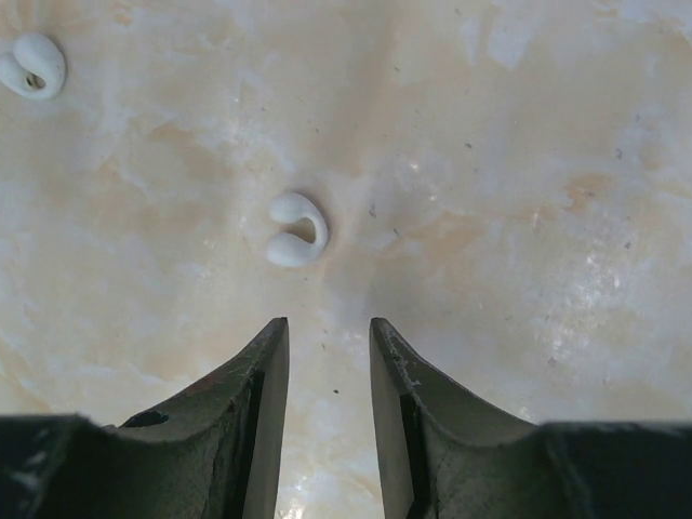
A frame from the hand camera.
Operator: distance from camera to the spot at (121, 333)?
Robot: 21.2 centimetres
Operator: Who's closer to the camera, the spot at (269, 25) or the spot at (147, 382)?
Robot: the spot at (269, 25)
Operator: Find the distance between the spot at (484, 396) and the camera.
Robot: 17.9 centimetres
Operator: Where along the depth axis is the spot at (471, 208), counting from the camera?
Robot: 16.6 centimetres
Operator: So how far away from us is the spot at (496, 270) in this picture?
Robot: 16.9 centimetres
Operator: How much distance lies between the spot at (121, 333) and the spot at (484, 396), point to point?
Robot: 16.0 centimetres
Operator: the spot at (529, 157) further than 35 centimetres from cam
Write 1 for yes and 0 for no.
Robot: 0
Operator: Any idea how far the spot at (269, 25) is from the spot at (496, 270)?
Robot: 12.1 centimetres
